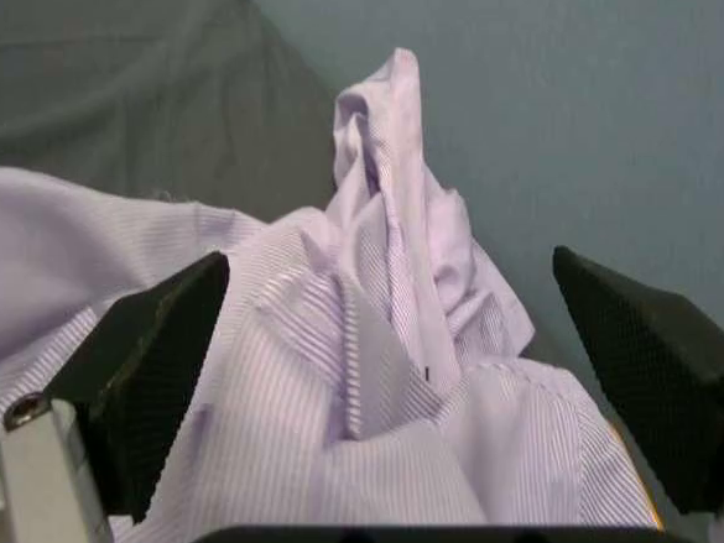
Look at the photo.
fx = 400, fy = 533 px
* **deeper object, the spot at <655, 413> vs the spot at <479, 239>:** spot at <479, 239>
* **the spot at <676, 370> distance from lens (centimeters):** 7.9
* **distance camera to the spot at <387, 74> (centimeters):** 35.1
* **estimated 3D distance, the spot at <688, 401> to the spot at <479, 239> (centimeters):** 43.3
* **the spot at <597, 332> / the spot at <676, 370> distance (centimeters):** 2.6
